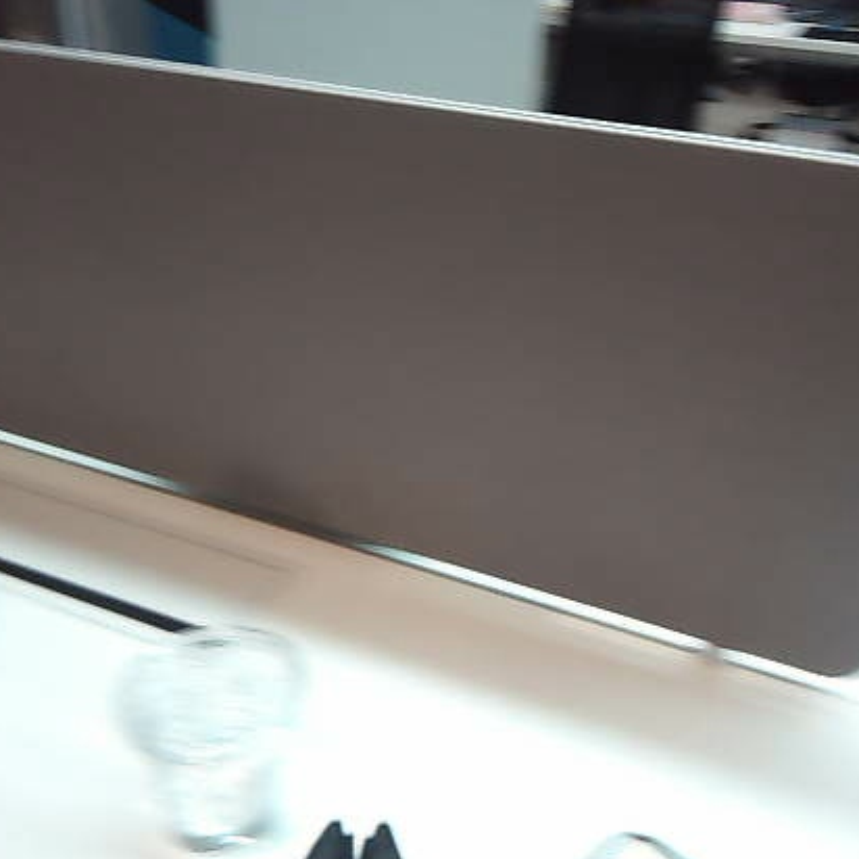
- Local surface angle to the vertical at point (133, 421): 3 degrees
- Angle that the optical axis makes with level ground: 30 degrees
